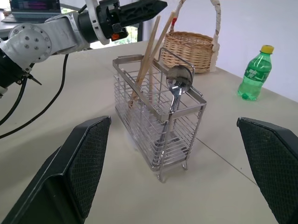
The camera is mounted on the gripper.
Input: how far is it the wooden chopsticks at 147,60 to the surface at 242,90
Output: 13.3 inches
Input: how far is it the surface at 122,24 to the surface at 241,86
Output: 16.5 inches
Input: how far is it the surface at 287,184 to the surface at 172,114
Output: 6.7 inches
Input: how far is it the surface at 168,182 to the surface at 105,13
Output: 11.2 inches
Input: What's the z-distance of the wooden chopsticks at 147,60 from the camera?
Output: 14.5 inches
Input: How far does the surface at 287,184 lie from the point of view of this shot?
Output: 2.5 inches
